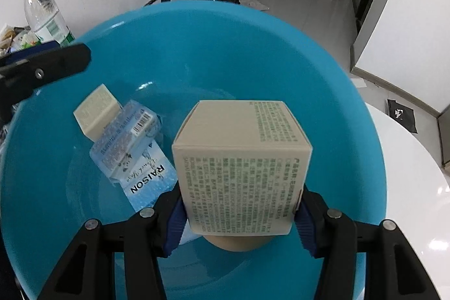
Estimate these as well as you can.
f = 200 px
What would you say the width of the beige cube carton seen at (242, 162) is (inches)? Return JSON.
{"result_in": 2.2}

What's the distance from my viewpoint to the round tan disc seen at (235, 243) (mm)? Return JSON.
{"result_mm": 124}

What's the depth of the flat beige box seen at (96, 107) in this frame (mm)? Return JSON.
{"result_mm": 173}

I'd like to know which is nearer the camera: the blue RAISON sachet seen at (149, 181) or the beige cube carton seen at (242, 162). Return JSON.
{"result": "beige cube carton"}

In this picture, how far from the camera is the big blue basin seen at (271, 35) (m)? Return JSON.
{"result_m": 0.163}

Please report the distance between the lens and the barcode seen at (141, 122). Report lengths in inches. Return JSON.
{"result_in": 6.7}

